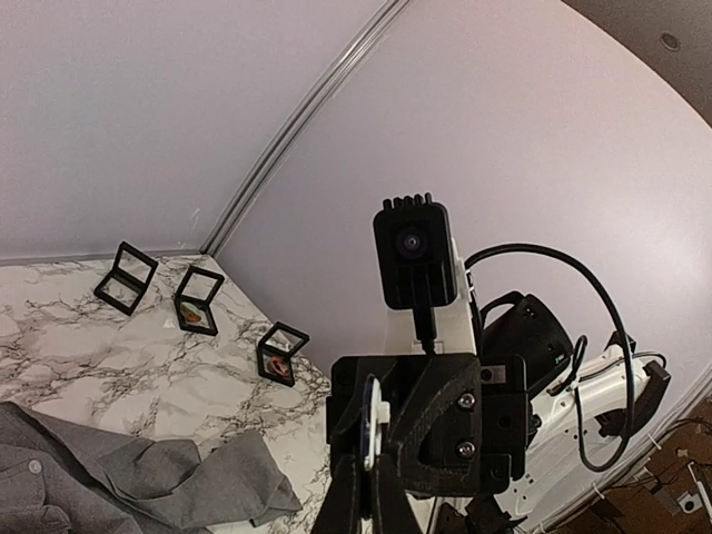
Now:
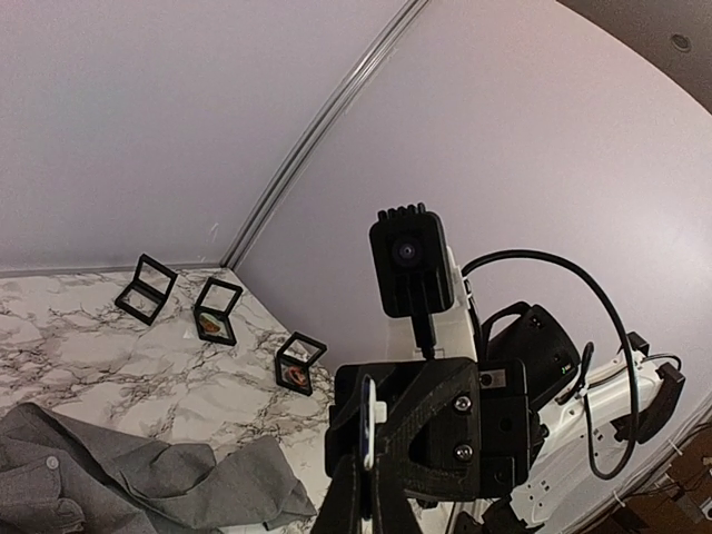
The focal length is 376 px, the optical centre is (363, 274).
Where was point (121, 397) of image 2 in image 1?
[102, 393]
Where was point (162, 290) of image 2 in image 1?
[143, 279]
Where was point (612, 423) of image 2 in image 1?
[597, 418]
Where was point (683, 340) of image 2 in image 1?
[665, 338]
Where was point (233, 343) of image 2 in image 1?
[214, 333]
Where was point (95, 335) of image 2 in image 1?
[74, 327]
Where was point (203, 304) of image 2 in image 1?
[183, 293]
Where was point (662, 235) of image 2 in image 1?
[648, 233]
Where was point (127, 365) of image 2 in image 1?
[107, 358]
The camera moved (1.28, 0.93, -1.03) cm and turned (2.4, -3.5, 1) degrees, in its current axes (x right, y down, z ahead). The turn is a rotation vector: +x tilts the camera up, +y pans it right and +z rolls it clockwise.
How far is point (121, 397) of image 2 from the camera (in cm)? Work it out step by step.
Match in image 1: (102, 393)
Lens distortion: too large to triangulate
Estimated depth ≈ 38.0 cm
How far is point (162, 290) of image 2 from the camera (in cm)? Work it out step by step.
Match in image 1: (143, 279)
Lens distortion: too large to triangulate
Estimated depth ≈ 58.7 cm
